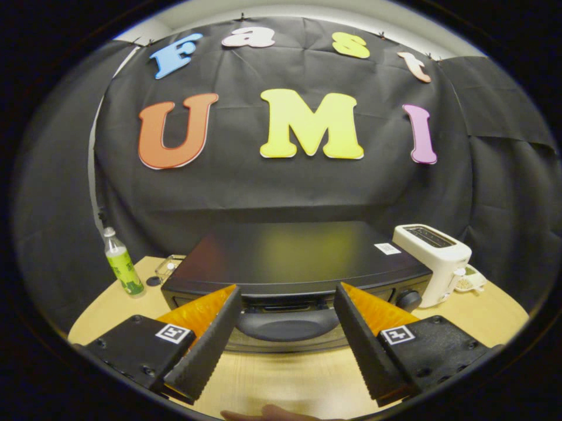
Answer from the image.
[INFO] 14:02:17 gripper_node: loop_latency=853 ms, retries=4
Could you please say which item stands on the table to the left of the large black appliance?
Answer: A bottle with a green label
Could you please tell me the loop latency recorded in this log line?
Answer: 853 ms
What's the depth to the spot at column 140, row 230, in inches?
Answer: 21.8
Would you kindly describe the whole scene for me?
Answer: A wide fisheye view shows a light wooden table with a large black box-shaped appliance in the middle, a bottle on the left and a white device on the right. Behind it hangs black cloth with colourful letters spelling "Fast UMI". Two dark gripper fingers with orange parts reach in from the bottom.
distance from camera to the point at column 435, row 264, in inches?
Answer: 10.1
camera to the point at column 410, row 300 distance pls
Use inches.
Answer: 6.6
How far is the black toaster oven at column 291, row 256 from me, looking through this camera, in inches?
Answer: 9.4
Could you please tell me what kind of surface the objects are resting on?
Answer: They are resting on a light wood-coloured tabletop.
